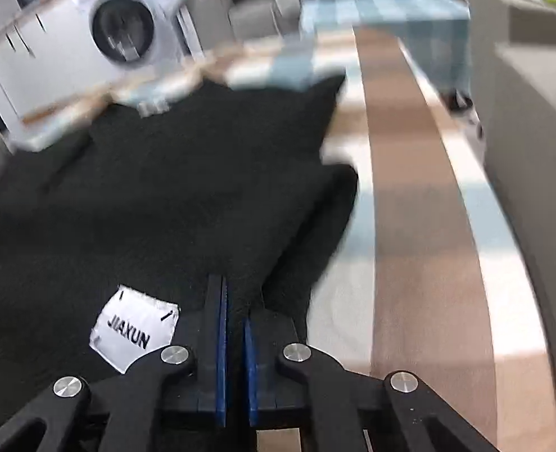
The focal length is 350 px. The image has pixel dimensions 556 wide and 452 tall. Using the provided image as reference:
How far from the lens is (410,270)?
20.1 cm

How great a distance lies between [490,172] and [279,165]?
26.9 cm

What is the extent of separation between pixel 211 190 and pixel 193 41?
2.398m

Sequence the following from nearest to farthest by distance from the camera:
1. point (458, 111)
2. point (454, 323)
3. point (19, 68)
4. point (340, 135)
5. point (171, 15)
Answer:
point (454, 323) → point (340, 135) → point (458, 111) → point (171, 15) → point (19, 68)

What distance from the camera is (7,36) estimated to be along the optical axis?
7.217ft

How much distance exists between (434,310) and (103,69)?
10.050ft

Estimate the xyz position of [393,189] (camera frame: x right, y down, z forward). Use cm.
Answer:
(8.7, -2.6, 25.2)

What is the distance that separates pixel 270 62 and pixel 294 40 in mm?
117

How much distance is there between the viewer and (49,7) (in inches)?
79.90

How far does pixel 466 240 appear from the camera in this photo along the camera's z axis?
0.672 ft

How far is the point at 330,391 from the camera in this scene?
0.069 m

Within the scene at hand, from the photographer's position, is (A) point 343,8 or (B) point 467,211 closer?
(B) point 467,211

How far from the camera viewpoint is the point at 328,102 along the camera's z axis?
0.339m

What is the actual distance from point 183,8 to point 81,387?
7.944 ft

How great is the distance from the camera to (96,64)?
2.431 metres

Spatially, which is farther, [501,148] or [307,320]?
[501,148]

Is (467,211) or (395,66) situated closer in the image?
(467,211)

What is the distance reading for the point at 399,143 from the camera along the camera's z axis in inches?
11.40

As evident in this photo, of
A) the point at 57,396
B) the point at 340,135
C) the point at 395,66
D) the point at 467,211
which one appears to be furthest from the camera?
the point at 395,66

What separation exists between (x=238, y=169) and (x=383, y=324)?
0.555 feet

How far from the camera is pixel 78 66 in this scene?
2444 mm

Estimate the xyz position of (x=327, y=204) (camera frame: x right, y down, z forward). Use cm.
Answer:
(3.3, -1.4, 23.2)

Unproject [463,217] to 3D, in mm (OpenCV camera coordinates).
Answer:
(128, -4, 218)
